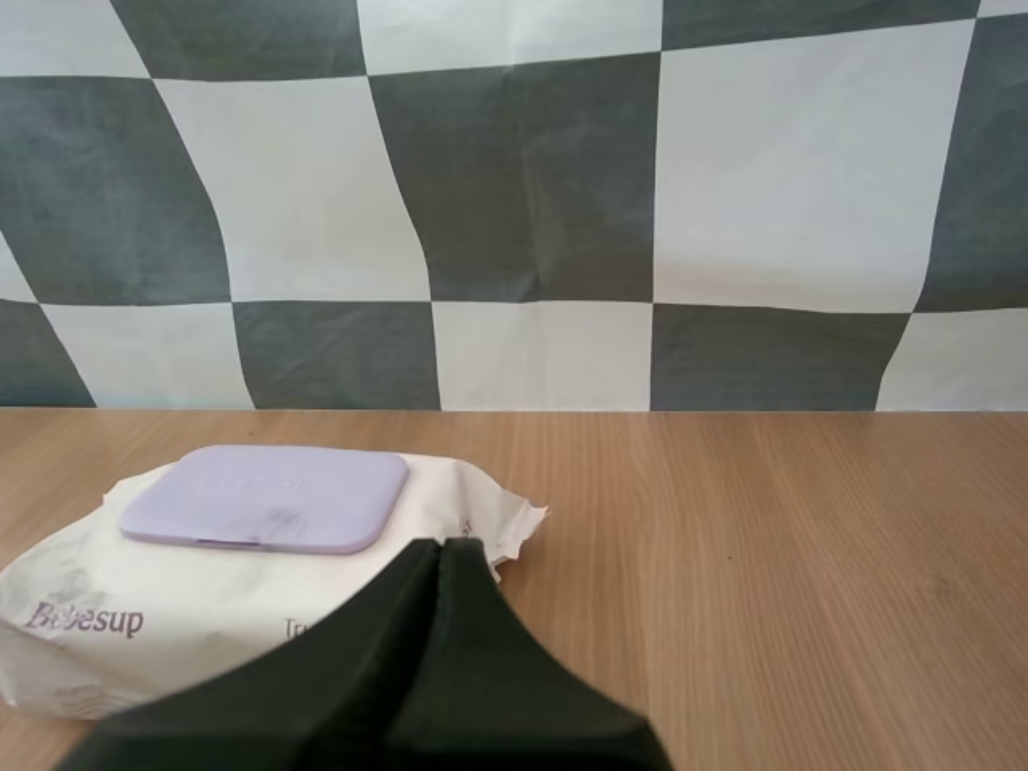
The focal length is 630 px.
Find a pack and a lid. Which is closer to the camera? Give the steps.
Pack: pixel (243, 585), depth ≈ 22.8 cm
Lid: pixel (265, 498), depth ≈ 25.6 cm
Comparison: 22.8 < 25.6
Closer to the camera: pack
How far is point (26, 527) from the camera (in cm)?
37.3
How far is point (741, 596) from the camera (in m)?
0.297
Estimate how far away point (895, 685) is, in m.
0.251
